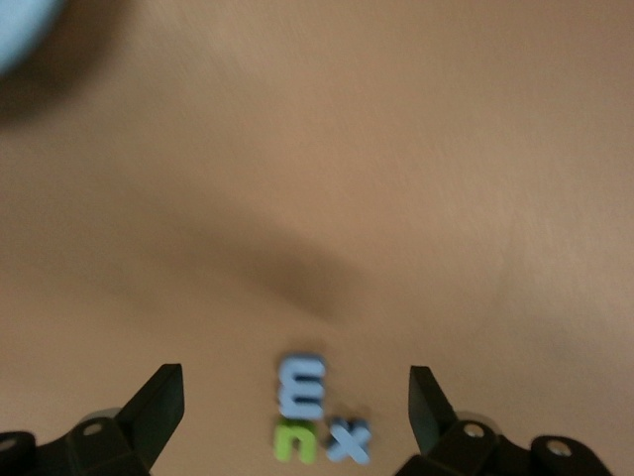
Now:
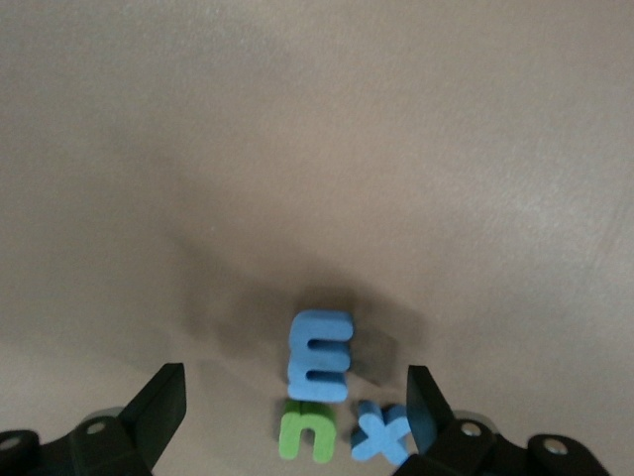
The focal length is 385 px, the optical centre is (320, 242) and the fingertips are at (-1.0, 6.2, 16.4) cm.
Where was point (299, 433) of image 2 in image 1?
[290, 442]
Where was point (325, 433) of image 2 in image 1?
[308, 441]
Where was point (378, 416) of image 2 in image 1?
[346, 428]
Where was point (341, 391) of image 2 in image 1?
[318, 411]
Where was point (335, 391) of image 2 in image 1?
[314, 411]
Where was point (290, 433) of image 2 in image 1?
[283, 442]
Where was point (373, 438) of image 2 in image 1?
[343, 444]
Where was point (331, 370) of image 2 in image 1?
[311, 397]
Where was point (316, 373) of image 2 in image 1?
[300, 399]
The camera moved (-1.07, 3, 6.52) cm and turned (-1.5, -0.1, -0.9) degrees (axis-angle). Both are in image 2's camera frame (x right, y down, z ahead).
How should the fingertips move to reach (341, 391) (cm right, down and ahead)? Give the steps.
Same point in image 1: (318, 411)
Lens distortion: small
Without the rotation = (318, 411) rotated by (1.5, 0.1, 0.9) degrees = (316, 399)
Disparity in x = 316 − 341 = -25 px
Pixels from centre = 316 − 320 = -4 px
Depth = (focal length × move right − pixels from centre × move ahead) ÷ disparity = (385 × (-1.07) − (-4) × 6.52) ÷ (-25) = (-411.95 − (-26.08)) ÷ (-25) = -385.87 ÷ (-25) = 15.4 cm
Right of the camera = (x − centre x) × depth ÷ focal length = (341 − 320) × 15.4 ÷ 385 = 0.8 cm
Down from the camera = (y − centre y) × depth ÷ focal length = (391 − 242) × 15.4 ÷ 385 = 6.0 cm
From the fingertips = (right, down, depth) − fingertips = (0.8, 6.0, 15.4) − (-1.0, 6.2, 16.4) = (1.8, -0.2, -1.0) cm
Between the fingers? yes
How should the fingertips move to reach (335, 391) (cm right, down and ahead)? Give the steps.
Same point in image 1: (314, 411)
Lens distortion: small
Without the rotation = (314, 411) rotated by (1.5, 0.1, 0.9) degrees = (312, 399)
Disparity in x = 312 − 335 = -23 px
Pixels from centre = 312 − 320 = -8 px
Depth = (focal length × move right − pixels from centre × move ahead) ÷ disparity = (385 × (-1.07) − (-8) × 6.52) ÷ (-23) = (-411.95 − (-52.16)) ÷ (-23) = -359.79 ÷ (-23) = 15.6 cm
Right of the camera = (x − centre x) × depth ÷ focal length = (335 − 320) × 15.6 ÷ 385 = 0.6 cm
Down from the camera = (y − centre y) × depth ÷ focal length = (391 − 242) × 15.6 ÷ 385 = 6.0 cm
From the fingertips = (right, down, depth) − fingertips = (0.6, 6.0, 15.6) − (-1.0, 6.2, 16.4) = (1.6, -0.2, -0.8) cm
Between the fingers? yes
